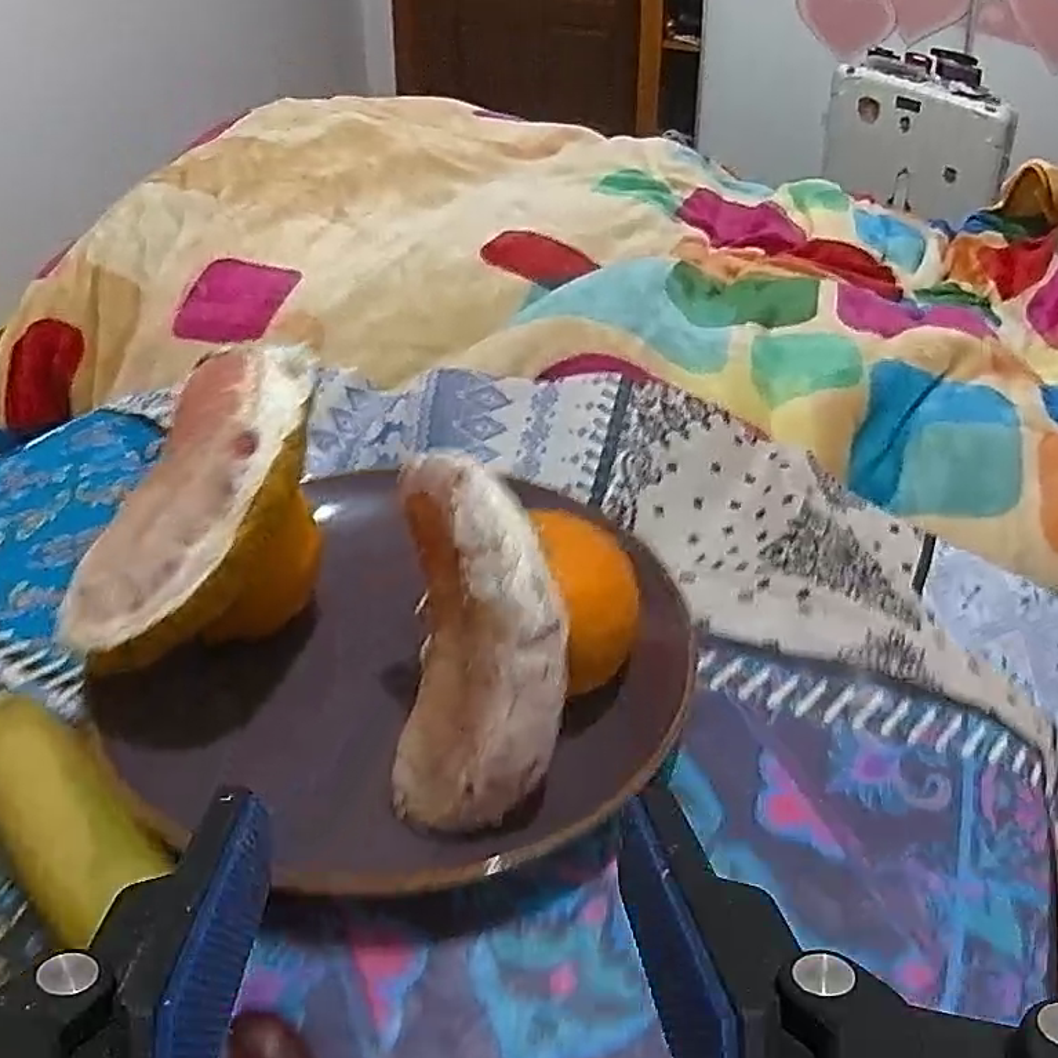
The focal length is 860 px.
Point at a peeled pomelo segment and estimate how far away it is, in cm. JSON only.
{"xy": [480, 727], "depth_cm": 20.5}
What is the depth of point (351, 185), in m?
0.69
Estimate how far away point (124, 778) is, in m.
0.22
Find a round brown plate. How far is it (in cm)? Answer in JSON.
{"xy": [297, 715], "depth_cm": 26.1}
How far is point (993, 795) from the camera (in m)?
0.22
